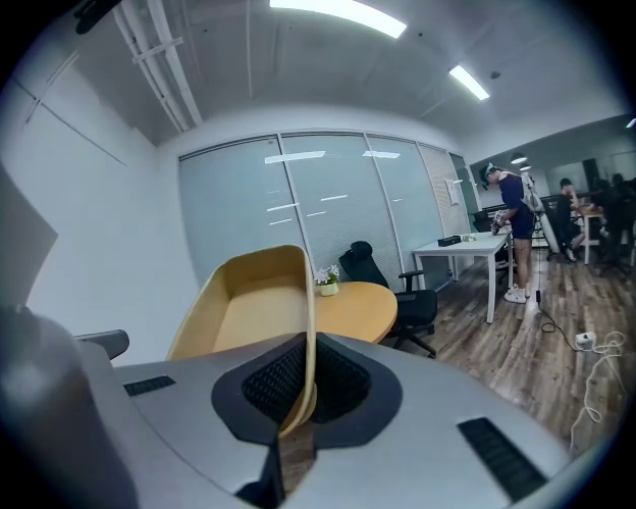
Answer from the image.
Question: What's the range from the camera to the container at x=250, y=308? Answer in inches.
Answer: ~5.9 inches

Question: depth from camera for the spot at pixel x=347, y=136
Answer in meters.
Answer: ~1.531 meters

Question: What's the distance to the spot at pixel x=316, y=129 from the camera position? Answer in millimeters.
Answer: ~1400 millimeters

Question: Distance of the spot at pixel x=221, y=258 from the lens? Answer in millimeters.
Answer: ~1200 millimeters

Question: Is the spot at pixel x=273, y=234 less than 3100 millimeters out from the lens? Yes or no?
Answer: yes

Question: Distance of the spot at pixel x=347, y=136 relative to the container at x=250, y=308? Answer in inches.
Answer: ~80.2 inches

